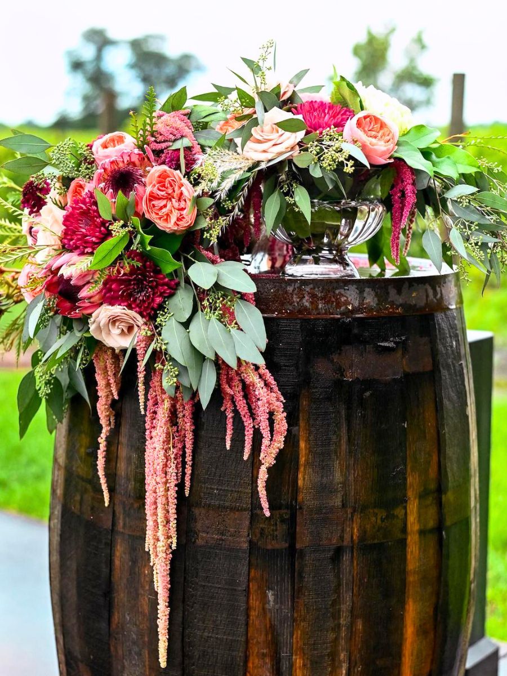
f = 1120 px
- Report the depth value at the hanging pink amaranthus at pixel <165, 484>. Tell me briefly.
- The camera is 1.51 m from the hanging pink amaranthus at pixel <165, 484>.
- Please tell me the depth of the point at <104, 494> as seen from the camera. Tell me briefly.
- Roughly 1.60 m.
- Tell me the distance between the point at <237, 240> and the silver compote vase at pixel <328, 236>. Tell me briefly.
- Estimated: 0.14 m.
